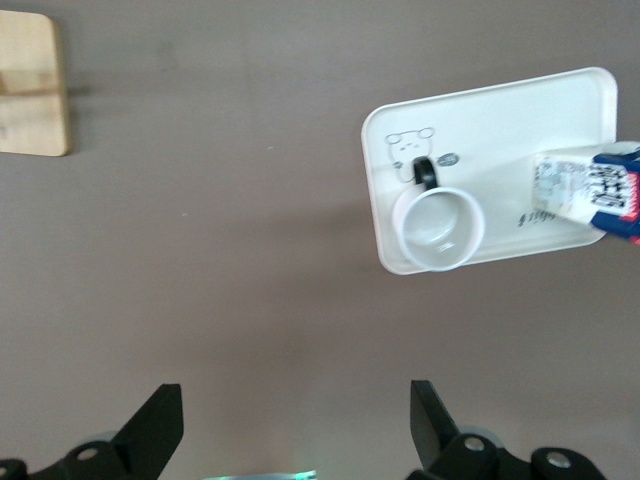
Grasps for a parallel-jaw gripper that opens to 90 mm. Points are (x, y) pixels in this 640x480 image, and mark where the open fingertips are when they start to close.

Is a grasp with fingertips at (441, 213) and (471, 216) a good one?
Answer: No

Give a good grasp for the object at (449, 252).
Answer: [[447, 216], [463, 168]]

